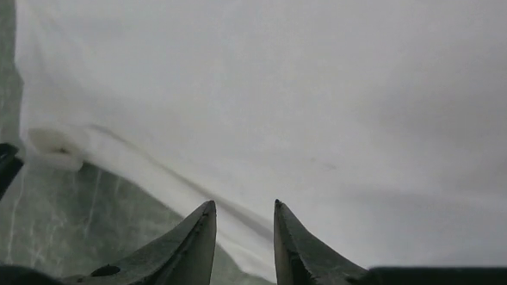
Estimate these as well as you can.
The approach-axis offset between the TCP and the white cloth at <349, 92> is 10.9 cm.
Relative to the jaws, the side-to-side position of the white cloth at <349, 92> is 6.9 cm right.
